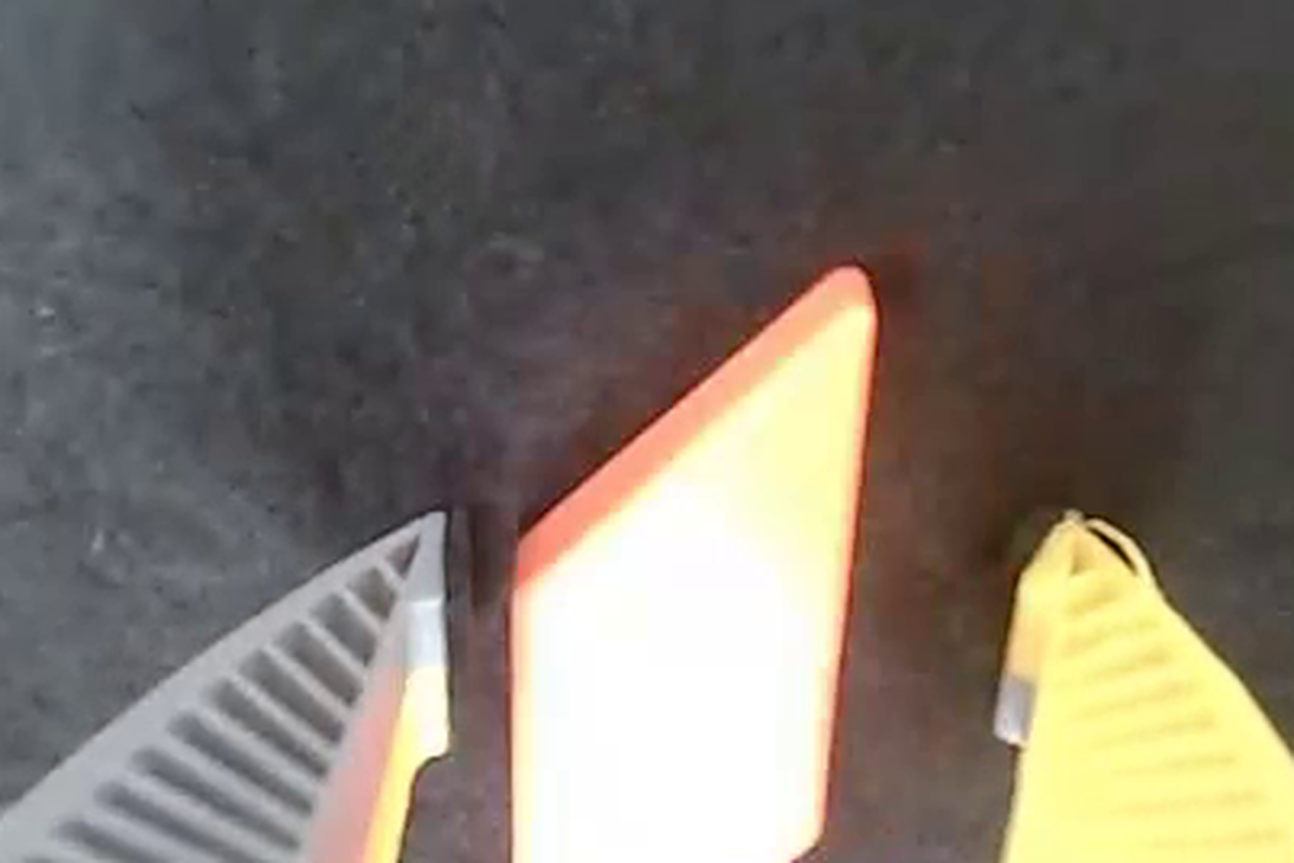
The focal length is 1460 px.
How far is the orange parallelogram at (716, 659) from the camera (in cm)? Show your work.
True size ≈ 2.7 cm
Edges: (509, 638), (838, 672)
Size in the image = √((838 - 509)² + (672 - 638)²) = 331 px
Depth = focal length × true size / size in the image = 1460 × 2.7 / 331 = 11.9 cm
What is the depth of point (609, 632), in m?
0.118
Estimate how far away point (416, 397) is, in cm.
11.6
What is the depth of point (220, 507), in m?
0.120
